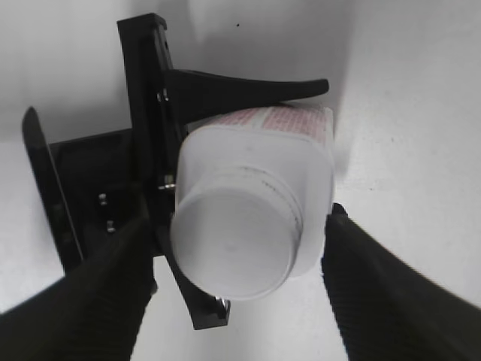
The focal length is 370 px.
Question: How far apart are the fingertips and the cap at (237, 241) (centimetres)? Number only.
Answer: 1.7

